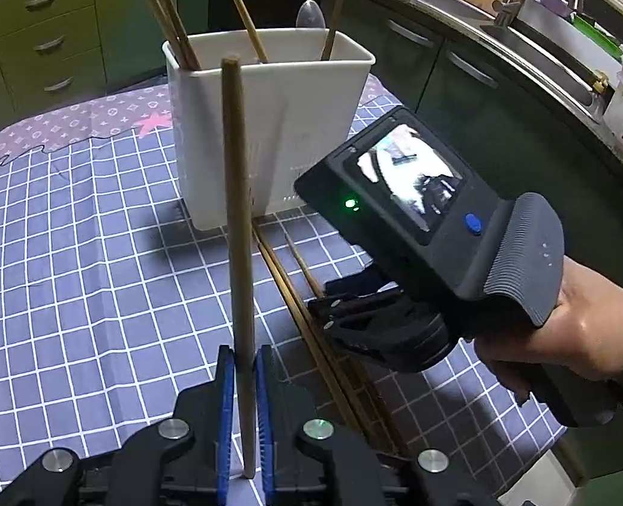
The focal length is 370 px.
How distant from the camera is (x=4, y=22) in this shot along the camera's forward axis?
2.829 ft

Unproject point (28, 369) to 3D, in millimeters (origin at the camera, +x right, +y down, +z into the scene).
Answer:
(-213, 90, 211)

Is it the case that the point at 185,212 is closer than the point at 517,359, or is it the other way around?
the point at 517,359

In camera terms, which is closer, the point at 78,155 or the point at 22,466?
the point at 22,466

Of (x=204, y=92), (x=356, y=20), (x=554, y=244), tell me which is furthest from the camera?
(x=356, y=20)

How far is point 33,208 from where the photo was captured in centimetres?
29.4

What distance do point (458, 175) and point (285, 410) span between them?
150 millimetres

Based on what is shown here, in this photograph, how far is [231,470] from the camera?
0.701 ft

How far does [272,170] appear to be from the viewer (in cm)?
29.6

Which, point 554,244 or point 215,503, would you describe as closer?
point 215,503

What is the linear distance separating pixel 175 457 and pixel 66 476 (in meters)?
0.024

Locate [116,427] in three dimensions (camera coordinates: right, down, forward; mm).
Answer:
(-131, 122, 209)

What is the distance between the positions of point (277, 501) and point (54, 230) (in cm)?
33.2

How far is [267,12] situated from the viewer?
3.616ft

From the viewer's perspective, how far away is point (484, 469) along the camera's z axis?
248 mm

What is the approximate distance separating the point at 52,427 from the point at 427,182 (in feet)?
0.938

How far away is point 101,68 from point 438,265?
1.868 m

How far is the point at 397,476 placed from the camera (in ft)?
0.230

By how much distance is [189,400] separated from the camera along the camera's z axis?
0.283 ft

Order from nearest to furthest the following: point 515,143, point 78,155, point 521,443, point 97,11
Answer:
1. point 521,443
2. point 78,155
3. point 515,143
4. point 97,11

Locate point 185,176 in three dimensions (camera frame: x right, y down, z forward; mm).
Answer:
(-95, -60, 267)

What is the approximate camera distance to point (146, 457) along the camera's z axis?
62 millimetres

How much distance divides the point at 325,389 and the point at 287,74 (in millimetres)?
222
